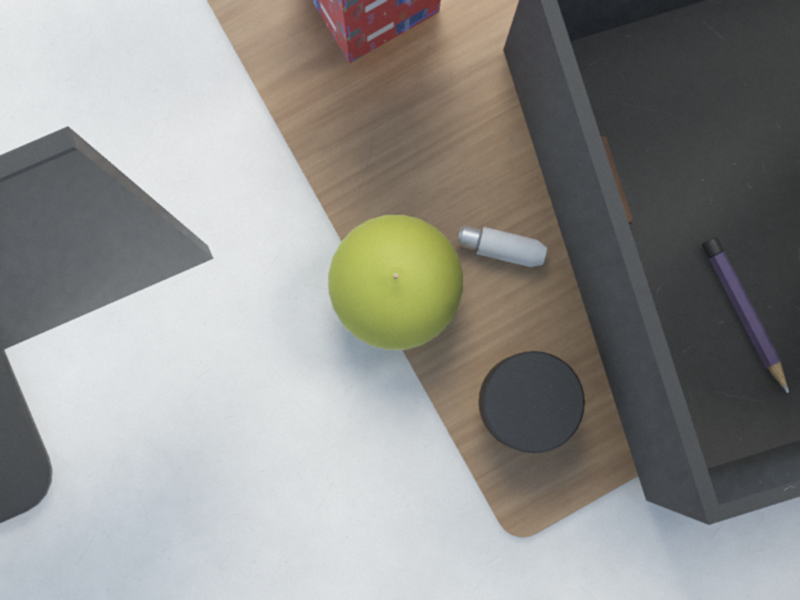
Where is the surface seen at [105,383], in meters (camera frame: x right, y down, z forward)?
(-0.186, 0.053, 0.862)

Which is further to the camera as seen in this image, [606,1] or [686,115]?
[686,115]

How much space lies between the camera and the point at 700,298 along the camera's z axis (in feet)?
2.831

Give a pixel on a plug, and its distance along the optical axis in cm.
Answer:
[503,246], 85.0 cm

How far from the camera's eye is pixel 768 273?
34.04 inches

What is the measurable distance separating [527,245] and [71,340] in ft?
0.962

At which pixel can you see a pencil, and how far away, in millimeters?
(744, 309), 853 millimeters

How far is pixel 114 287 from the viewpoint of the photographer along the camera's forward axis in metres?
0.695

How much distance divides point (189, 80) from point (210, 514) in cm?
27.6

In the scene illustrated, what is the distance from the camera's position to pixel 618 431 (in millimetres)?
859

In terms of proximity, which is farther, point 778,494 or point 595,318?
point 595,318

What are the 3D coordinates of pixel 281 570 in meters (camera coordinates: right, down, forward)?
(-0.074, 0.169, 0.854)

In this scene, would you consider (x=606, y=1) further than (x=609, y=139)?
No

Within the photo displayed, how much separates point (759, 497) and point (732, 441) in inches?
6.73

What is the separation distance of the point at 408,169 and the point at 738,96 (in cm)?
21.6

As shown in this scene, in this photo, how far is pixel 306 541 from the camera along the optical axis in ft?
2.808

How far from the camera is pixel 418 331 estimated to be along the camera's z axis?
802 mm

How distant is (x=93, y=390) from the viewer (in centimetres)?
86.2

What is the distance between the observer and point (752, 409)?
33.78 inches
